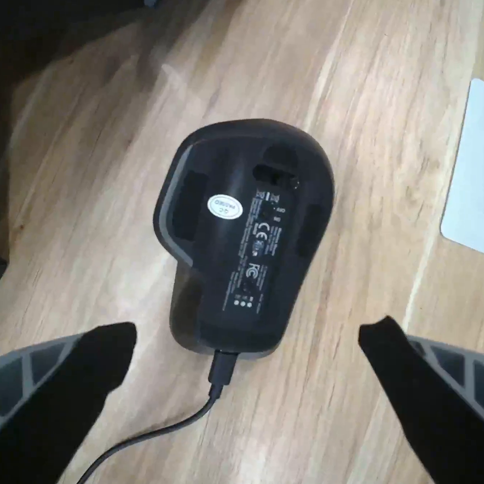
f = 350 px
I want to know how far the mouse located at (x=239, y=235) is from the camera.
Answer:
0.158 m
I'm about to grab the mouse located at (x=239, y=235). How wide is it?
Answer:
0.077 m
The length of the mouse located at (x=239, y=235) is what?
Answer:
0.115 m
